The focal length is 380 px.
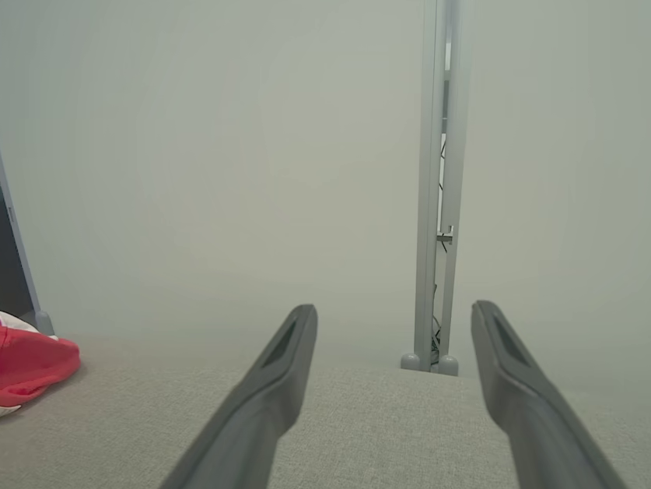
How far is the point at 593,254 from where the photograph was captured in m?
0.58

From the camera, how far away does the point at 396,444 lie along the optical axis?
315mm

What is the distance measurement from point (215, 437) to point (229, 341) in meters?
0.85

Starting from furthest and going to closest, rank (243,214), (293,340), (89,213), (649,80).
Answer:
(89,213) > (243,214) > (649,80) > (293,340)

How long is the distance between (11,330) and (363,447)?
0.37m

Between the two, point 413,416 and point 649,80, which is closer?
point 413,416

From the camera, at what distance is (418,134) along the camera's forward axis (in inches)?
25.73

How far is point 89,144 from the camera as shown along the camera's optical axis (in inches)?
35.16

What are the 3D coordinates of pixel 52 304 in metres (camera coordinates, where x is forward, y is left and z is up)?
(1.054, 0.676, -0.153)

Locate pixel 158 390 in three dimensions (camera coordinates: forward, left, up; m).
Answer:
(0.435, 0.180, -0.159)

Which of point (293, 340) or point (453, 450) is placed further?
point (453, 450)

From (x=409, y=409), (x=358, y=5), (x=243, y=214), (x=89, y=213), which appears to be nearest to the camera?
(x=409, y=409)

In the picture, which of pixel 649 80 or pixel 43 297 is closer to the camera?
pixel 649 80

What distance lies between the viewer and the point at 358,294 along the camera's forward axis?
74.9 centimetres

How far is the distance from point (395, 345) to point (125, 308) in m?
0.64

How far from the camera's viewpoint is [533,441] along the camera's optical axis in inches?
2.37

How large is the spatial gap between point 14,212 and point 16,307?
0.94 m

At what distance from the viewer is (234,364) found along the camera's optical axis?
49.5 cm

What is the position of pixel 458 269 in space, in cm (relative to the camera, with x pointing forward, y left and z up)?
(67.8, -24.3, -4.6)

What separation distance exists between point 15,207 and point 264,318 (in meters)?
0.66

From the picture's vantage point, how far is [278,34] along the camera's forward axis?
70.3cm

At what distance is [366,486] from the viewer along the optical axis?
0.27 meters

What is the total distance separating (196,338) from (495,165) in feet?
2.40
